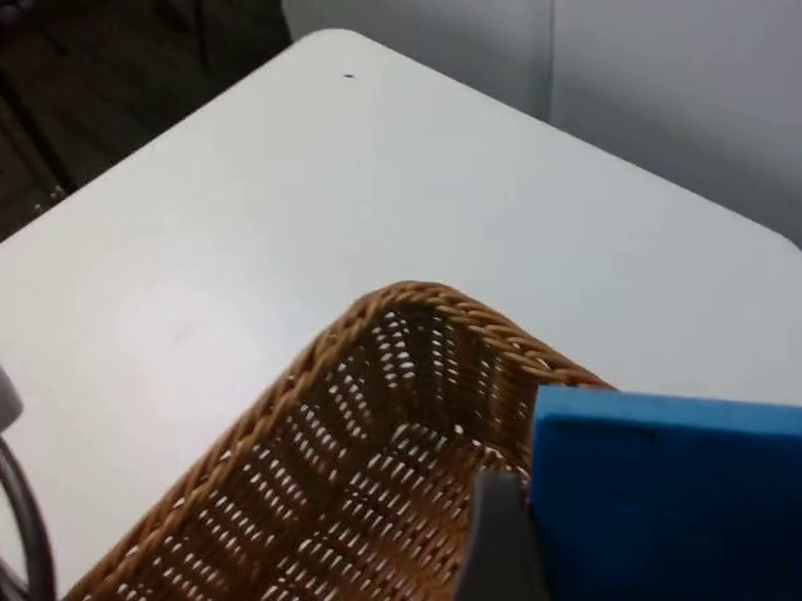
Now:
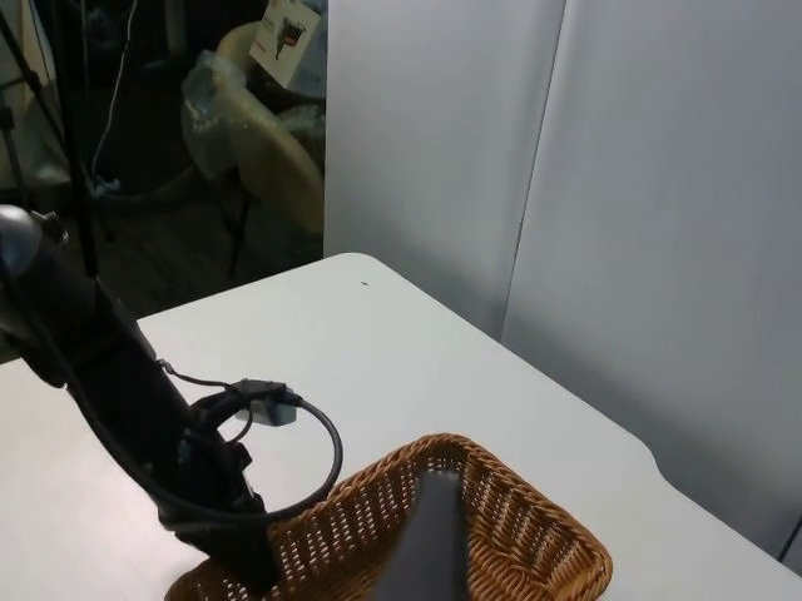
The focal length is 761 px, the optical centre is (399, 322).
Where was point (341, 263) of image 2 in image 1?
[310, 51]
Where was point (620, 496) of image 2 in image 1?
[763, 336]
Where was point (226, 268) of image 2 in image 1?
[197, 58]
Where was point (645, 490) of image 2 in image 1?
[797, 318]
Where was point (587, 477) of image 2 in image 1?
[709, 316]
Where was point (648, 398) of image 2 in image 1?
[779, 173]
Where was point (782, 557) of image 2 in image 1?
out of view
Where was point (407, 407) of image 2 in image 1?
[439, 259]
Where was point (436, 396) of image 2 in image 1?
[476, 232]
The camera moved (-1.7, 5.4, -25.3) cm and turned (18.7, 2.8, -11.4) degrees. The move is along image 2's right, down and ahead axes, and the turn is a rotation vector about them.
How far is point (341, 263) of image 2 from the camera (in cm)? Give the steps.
In image 1: (310, 51)
Lens distortion: small
Without the rotation = (310, 51) rotated by (-18.7, -2.8, 11.4) degrees = (307, 293)
Parallax in x = 307 - 341 = -34 px
Pixels from centre = 307 - 399 = -92 px
Depth = (focal length · move right - pixels from centre · move ahead) / parallax = (761 · (-1.7) - (-92) · (-25.3)) / (-34) = (-1293.7 - 2327.6) / (-34) = -3621.3 / (-34) = 106.5 cm
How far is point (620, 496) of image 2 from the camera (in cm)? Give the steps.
In image 1: (763, 336)
Lens distortion: small
Without the rotation = (763, 336) rotated by (-18.7, -2.8, 11.4) degrees = (708, 665)
Parallax in y = 665 - 496 = 169 px
Pixels from centre = 665 - 322 = 343 px
Depth = (focal length · move down - pixels from centre · move ahead) / parallax = (761 · 5.4 - 343 · (-25.3)) / 169 = (4109.4 - (-8677.9)) / 169 = 12787.3 / 169 = 75.7 cm
